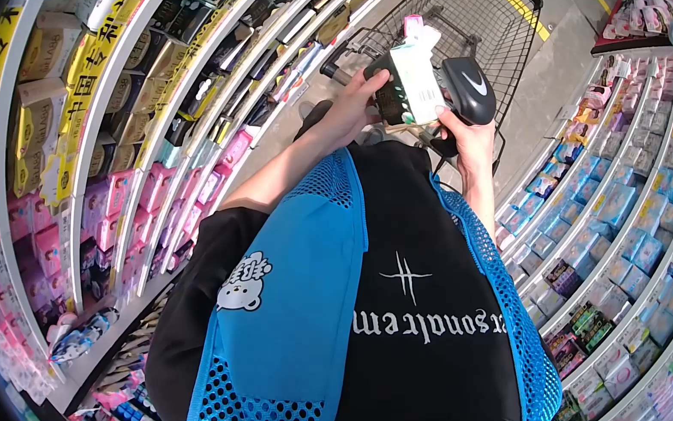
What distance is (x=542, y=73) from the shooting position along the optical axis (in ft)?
3.88

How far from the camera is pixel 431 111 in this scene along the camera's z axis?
1.118 ft

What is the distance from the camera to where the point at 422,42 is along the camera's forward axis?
699 millimetres

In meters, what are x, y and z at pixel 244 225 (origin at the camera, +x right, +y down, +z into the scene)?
(-0.109, 0.018, 0.301)

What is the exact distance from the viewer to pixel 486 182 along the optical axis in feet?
1.11

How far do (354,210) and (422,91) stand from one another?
0.20 metres

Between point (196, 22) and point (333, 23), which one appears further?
point (333, 23)

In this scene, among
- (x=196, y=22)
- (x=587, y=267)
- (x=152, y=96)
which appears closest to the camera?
(x=196, y=22)

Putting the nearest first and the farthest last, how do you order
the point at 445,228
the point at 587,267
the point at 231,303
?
the point at 231,303, the point at 445,228, the point at 587,267

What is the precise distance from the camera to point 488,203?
1.147 ft

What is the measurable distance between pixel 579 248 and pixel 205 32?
145.0 centimetres

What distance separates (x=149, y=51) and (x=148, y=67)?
3.5cm

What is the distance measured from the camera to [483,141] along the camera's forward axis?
0.32 m

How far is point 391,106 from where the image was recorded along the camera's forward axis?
13.90 inches

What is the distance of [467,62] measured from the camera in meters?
0.28

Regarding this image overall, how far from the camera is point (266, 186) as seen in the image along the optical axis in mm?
366

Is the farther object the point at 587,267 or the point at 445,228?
the point at 587,267

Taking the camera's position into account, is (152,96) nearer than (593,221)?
Yes

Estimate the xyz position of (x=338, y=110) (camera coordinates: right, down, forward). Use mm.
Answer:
(1, -141, 357)

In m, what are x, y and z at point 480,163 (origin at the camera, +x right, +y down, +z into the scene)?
(0.200, -0.065, 0.327)

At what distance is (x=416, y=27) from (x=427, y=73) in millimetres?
564

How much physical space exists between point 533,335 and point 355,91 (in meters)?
0.39

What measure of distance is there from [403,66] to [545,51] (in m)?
1.77
